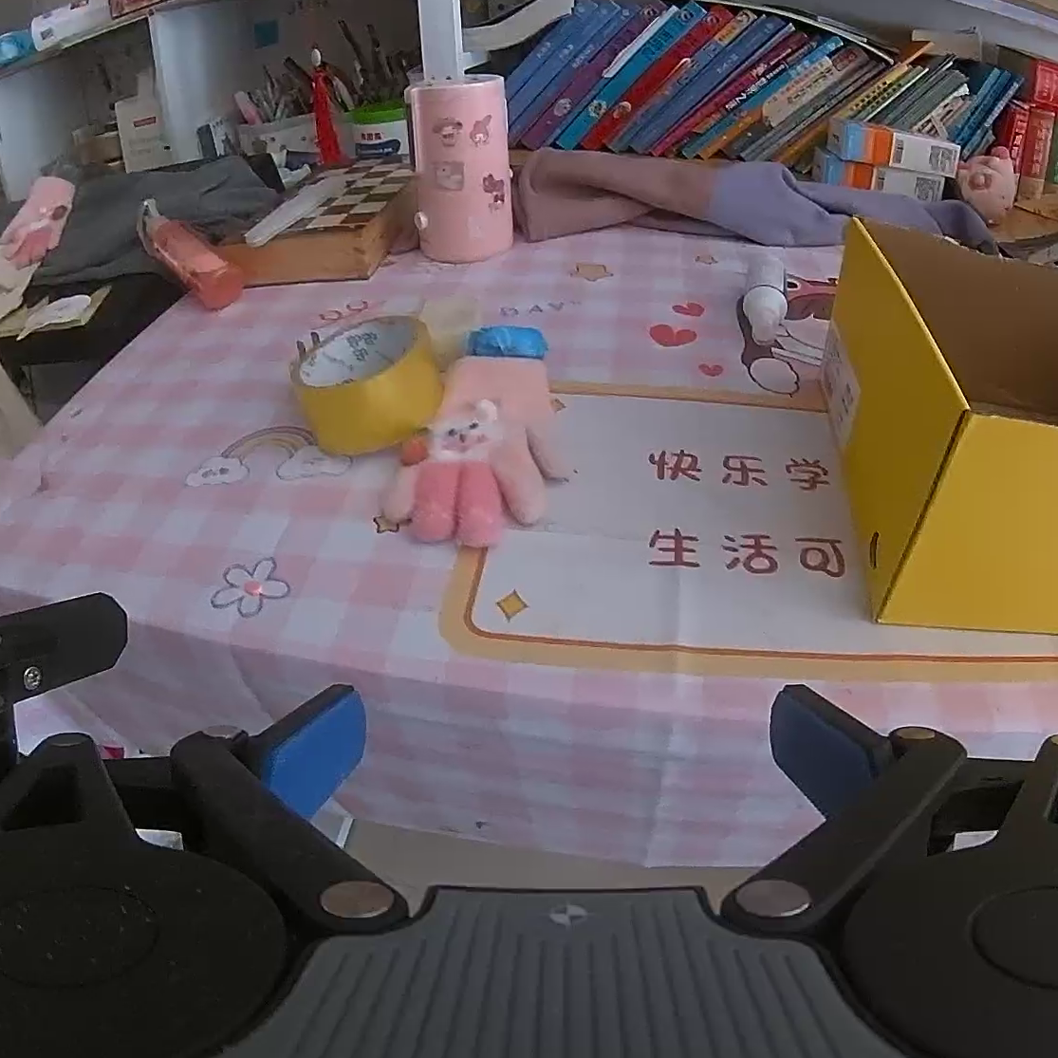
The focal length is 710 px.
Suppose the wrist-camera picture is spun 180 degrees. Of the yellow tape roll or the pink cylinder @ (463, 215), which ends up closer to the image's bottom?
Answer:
the pink cylinder
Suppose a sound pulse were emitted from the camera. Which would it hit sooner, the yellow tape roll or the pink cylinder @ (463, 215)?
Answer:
the yellow tape roll
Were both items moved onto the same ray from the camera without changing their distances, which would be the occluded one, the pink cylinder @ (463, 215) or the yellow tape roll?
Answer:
the pink cylinder
